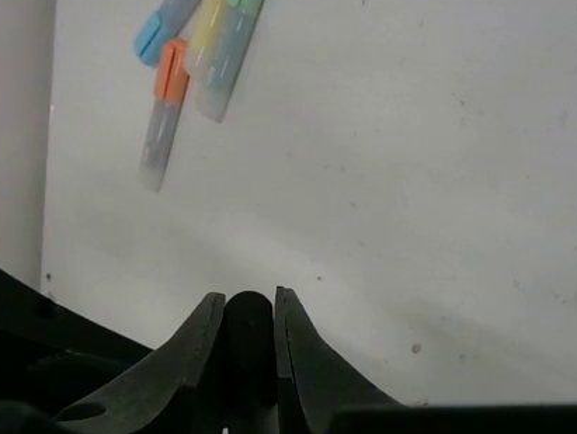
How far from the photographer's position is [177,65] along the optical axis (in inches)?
15.43

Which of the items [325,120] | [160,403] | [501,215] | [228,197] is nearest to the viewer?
[160,403]

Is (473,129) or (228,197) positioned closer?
(473,129)

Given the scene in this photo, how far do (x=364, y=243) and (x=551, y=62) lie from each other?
11.9 centimetres

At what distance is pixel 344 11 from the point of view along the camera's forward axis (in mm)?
289

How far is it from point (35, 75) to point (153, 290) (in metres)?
0.353

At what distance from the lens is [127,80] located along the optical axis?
47.7 cm

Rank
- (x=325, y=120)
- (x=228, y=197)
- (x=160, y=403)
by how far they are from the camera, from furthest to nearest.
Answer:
(x=228, y=197) > (x=325, y=120) > (x=160, y=403)

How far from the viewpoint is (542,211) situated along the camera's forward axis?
0.217 meters

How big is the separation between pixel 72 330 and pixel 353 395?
12.7 centimetres

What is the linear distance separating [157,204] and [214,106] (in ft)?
0.365

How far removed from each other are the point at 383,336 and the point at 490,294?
0.063 m

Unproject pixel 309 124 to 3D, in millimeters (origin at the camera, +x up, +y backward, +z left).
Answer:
(52, -312, -11)

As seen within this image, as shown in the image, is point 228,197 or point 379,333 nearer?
point 379,333

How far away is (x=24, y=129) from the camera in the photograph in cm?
65.6

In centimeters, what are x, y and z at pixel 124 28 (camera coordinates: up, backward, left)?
(16.2, -47.6, 14.2)

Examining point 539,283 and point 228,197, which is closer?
point 539,283

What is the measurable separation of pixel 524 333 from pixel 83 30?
0.495 metres

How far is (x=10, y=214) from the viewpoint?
0.669m

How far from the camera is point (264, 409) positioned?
4.82 inches

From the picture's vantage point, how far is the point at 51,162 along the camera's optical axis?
0.625 m

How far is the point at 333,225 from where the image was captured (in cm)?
30.1

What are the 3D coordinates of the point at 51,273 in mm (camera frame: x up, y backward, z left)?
(-66, -640, 278)
